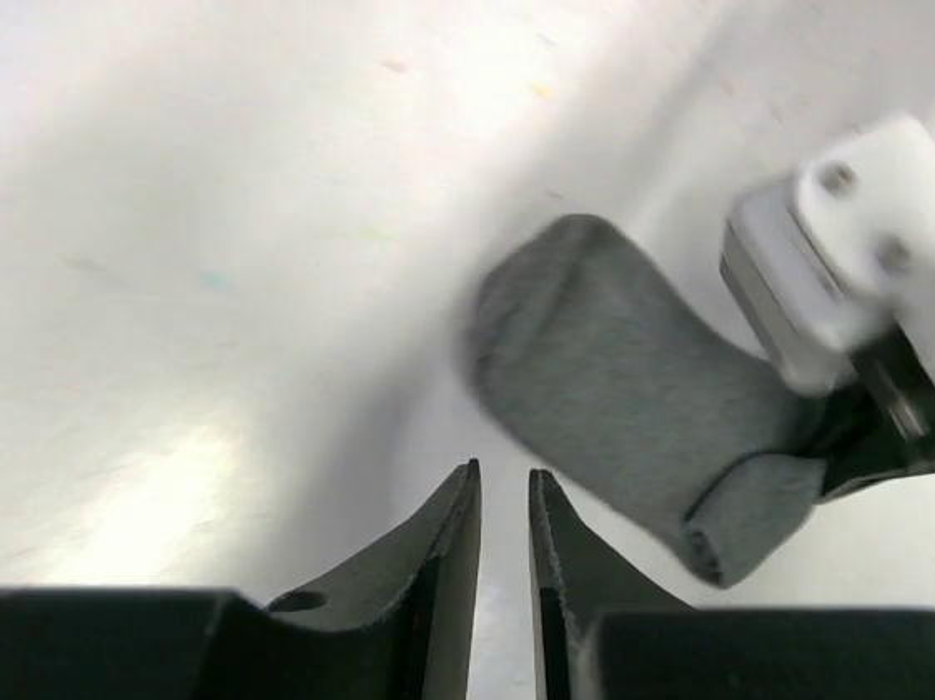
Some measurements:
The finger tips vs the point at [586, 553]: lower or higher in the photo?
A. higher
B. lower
A
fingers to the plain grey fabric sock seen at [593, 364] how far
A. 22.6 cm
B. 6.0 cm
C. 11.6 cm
C
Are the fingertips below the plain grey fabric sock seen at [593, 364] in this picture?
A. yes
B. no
A
